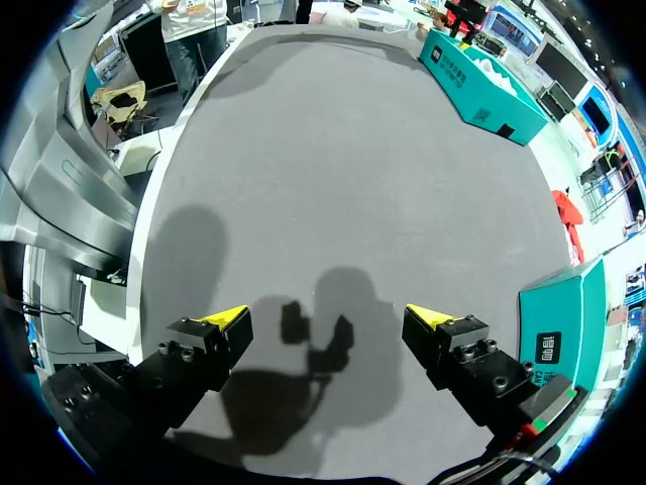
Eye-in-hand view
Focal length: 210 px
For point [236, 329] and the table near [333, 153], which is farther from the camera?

the table near [333, 153]

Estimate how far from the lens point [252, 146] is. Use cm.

roughly 30.9 cm

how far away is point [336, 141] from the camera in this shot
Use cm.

roughly 32.1 cm

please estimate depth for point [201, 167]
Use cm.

roughly 29.2 cm

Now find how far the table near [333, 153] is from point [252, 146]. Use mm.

roughly 130 mm

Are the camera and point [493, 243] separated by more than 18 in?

no

